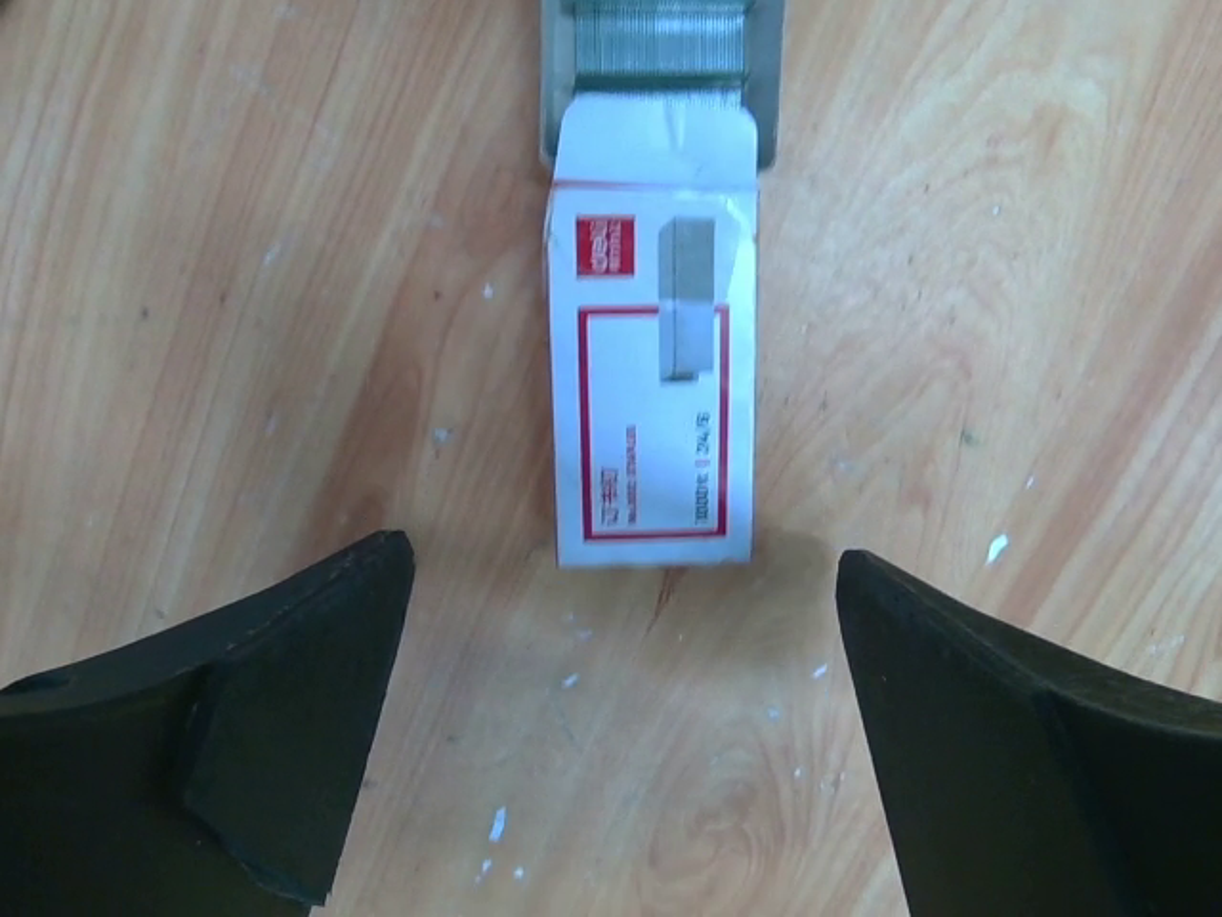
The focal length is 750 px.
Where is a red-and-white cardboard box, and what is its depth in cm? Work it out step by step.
Position in the image: (655, 191)
Opposite edges: (652, 98), (652, 564)
Apparent span = 564 − 98 = 466 px
Real span ≈ 8.2 cm
Depth = focal length × real span ÷ apparent span = 750 × 8.2 ÷ 466 = 13.2 cm
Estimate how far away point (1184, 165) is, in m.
0.15
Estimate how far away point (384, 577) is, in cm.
13.7
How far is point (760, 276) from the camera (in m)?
0.15
